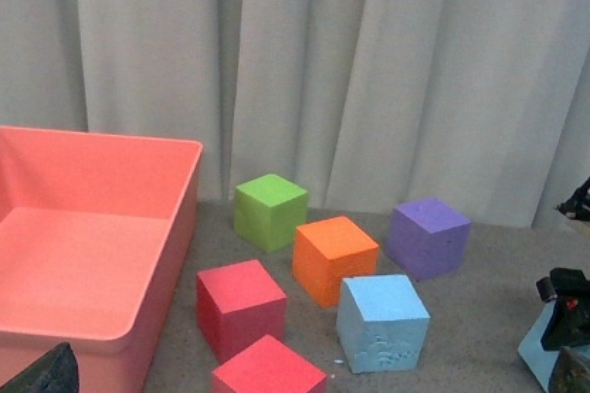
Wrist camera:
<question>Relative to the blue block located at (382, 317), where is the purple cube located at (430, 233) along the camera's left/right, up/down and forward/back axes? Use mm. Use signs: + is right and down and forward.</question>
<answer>75, -74, 115</answer>
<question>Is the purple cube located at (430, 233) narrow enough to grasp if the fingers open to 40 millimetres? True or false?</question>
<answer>False.</answer>
